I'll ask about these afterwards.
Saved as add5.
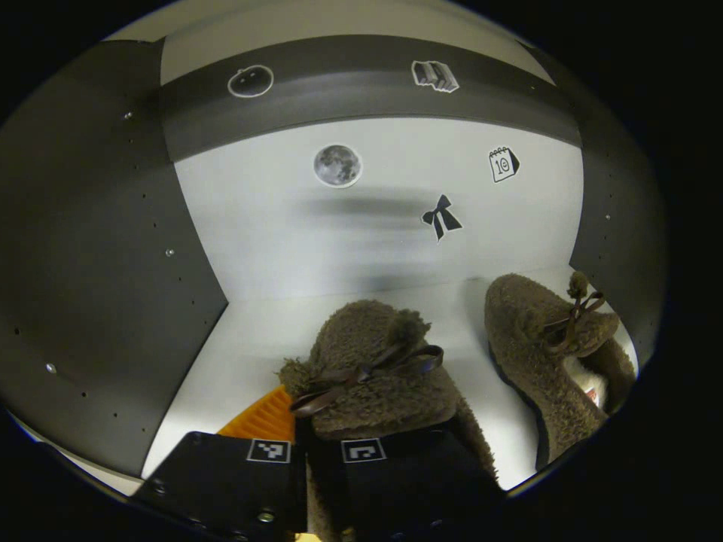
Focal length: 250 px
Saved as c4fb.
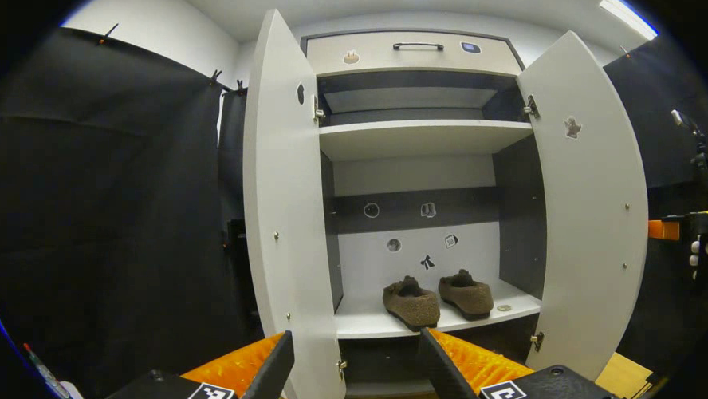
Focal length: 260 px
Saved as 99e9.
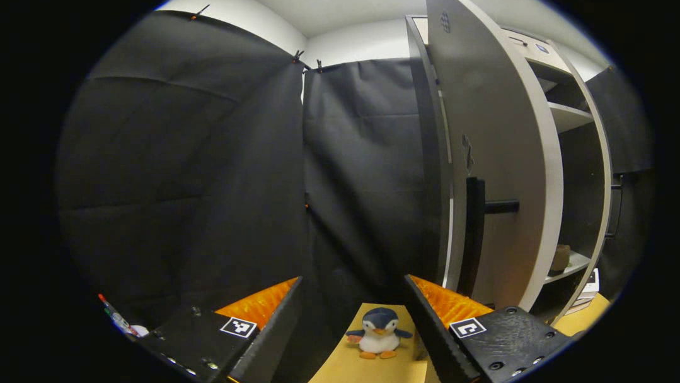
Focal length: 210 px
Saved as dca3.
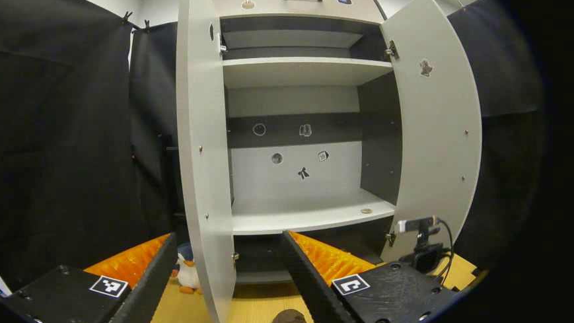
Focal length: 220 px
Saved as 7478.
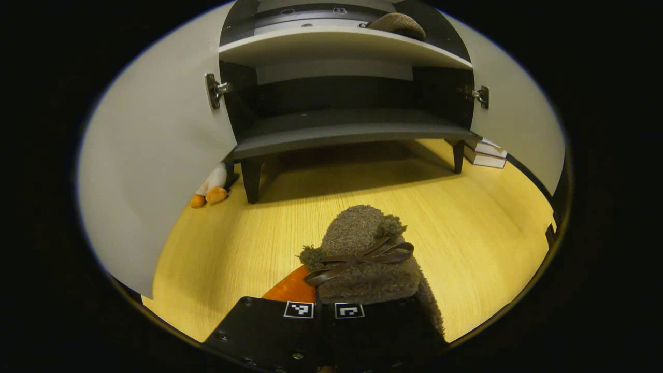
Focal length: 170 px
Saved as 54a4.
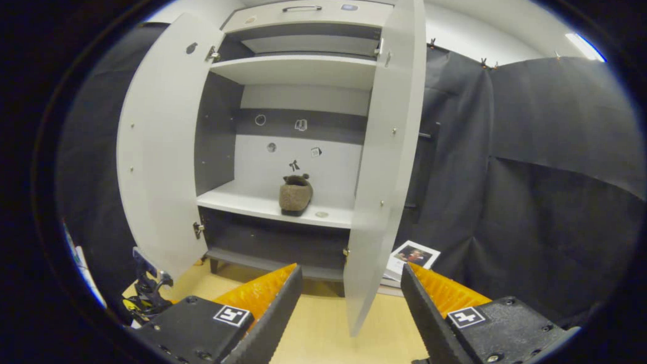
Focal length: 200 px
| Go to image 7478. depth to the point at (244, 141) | 22 cm |
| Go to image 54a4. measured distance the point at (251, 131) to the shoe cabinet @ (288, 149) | 18 cm |
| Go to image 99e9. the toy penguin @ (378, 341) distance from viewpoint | 41 cm |
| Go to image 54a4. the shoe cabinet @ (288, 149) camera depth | 74 cm |
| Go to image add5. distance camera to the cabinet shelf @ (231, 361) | 19 cm |
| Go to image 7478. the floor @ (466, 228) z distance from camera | 18 cm |
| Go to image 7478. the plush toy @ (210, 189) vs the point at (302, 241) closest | The point at (302, 241) |
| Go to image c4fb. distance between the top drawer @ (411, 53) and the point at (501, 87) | 24 cm |
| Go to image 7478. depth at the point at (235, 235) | 22 cm |
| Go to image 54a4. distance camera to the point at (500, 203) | 74 cm |
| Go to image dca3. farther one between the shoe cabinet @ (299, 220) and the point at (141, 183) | The point at (141, 183) |
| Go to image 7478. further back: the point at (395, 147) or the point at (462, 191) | The point at (395, 147) |
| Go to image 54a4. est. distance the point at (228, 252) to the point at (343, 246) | 42 cm |
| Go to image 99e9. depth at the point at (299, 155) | 84 cm |
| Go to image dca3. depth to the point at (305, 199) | 74 cm |
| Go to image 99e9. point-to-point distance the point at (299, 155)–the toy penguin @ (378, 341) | 83 cm |
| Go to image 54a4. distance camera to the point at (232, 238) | 67 cm |
